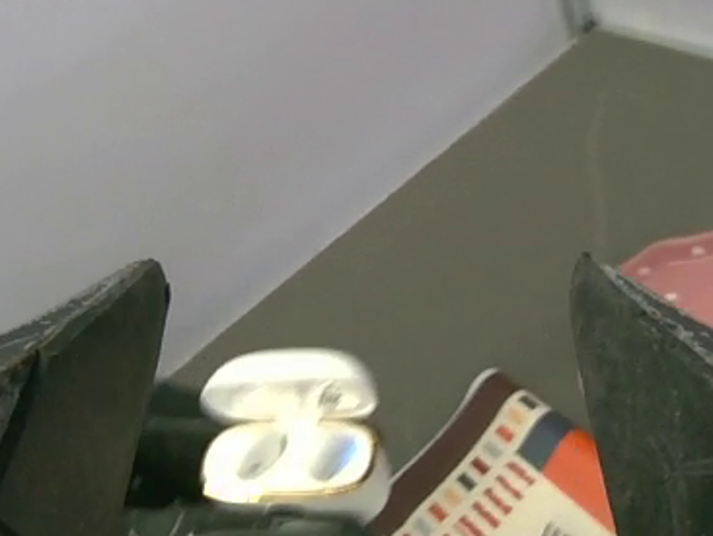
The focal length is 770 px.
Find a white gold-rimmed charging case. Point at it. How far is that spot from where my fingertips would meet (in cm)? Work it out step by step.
Where the fingertips would meet: at (368, 277), depth ≈ 14.9 cm
White gold-rimmed charging case: at (299, 449), depth ≈ 21.7 cm
Ahead = object depth - fingertip depth = 21.7 - 14.9 = 6.8 cm
Right of the fingertips ≈ -2.1 cm
Down from the fingertips ≈ 5.8 cm
Straight-line distance = √(ahead² + right² + down²) = √(6.8² + (-2.1)² + 5.8²) = 9.2 cm
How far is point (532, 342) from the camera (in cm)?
59.7
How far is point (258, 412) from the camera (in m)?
0.23
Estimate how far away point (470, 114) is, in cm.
86.6
